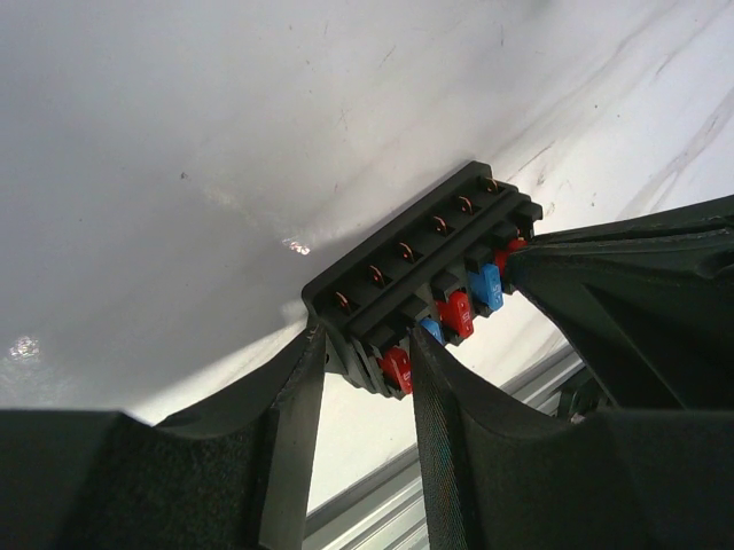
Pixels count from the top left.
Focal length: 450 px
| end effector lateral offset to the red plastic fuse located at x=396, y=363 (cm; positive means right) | 1.6 |
